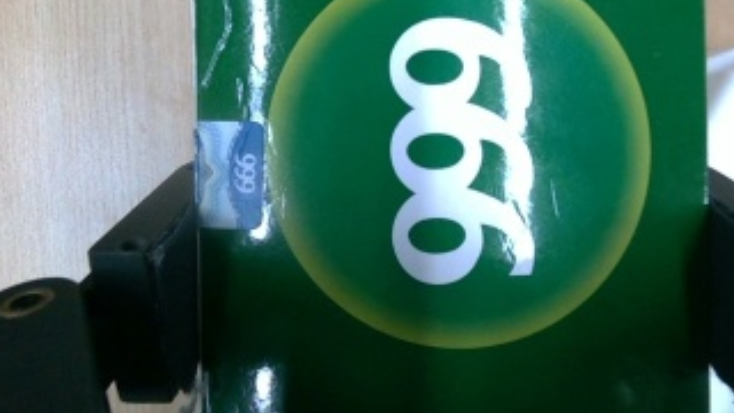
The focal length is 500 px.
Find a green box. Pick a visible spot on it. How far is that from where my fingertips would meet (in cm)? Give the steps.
Where the fingertips would meet: pixel (437, 180), depth ≈ 11.2 cm
Green box: pixel (450, 134), depth ≈ 7.7 cm
Forward = object depth - fingertip depth = 7.7 - 11.2 = -3.5 cm
Right of the fingertips ≈ -0.1 cm
Down from the fingertips ≈ -0.9 cm
Straight-line distance = √(forward² + right² + down²) = √((-3.5)² + (-0.1)² + (-0.9)²) = 3.6 cm
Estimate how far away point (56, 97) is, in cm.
16.9
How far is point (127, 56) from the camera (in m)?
0.170
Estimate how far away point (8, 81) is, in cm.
16.8
